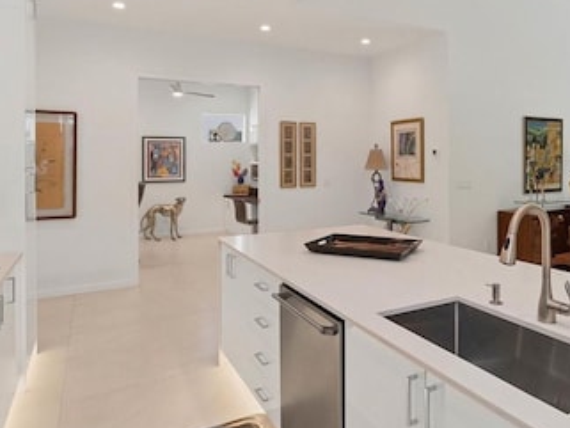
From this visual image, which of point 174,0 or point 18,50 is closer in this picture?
point 18,50

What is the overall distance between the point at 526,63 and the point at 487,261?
428 cm

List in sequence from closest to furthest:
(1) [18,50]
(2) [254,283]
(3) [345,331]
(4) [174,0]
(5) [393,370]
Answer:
(5) [393,370]
(3) [345,331]
(2) [254,283]
(1) [18,50]
(4) [174,0]

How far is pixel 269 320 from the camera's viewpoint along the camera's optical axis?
7.23 feet

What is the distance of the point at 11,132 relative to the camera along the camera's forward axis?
3124mm

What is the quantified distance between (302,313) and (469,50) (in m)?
4.41

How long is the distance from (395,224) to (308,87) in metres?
2.17

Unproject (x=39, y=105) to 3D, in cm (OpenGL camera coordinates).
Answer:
(-245, 115, -503)

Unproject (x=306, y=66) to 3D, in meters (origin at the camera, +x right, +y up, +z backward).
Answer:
(0.32, 2.01, -6.04)

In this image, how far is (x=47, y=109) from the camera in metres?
5.07

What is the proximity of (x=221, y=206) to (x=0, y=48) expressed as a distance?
21.1 feet

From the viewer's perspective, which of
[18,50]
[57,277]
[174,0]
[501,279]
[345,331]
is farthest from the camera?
[57,277]

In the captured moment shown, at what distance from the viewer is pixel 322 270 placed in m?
2.05

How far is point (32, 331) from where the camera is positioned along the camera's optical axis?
3.59m

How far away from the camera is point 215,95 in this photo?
906cm

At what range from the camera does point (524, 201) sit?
5.28 metres

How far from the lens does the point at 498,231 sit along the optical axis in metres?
5.22

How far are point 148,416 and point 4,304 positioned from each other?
3.15 feet

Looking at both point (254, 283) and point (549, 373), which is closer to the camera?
point (549, 373)

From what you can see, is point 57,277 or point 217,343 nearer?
point 217,343

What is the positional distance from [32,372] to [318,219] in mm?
3729

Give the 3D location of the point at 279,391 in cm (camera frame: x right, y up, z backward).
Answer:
(0, -75, -210)

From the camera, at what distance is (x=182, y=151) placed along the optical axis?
904cm
